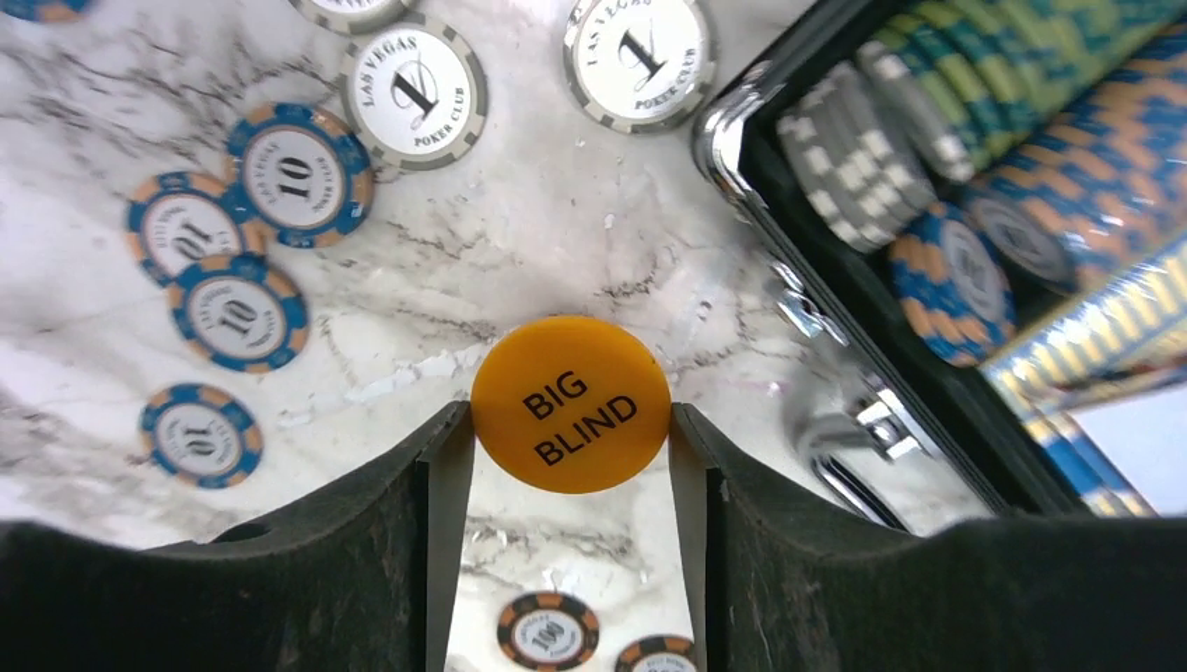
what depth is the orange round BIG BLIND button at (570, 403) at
It's roughly 14.6 cm from the lens.
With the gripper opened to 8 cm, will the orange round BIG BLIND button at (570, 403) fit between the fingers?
yes
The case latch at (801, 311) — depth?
Close to 15.2 cm.
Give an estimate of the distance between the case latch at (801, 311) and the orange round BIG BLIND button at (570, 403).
6.2 cm or so.
